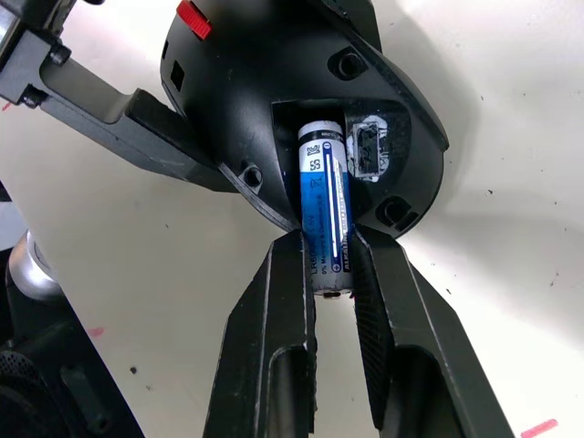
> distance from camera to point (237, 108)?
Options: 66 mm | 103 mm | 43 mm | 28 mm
103 mm
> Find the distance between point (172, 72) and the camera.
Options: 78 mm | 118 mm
118 mm
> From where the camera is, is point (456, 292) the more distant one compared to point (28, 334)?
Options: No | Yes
No
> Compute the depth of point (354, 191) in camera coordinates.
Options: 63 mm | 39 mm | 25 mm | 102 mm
102 mm
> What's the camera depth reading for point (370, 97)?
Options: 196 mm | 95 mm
95 mm
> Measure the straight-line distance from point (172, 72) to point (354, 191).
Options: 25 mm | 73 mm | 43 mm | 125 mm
73 mm
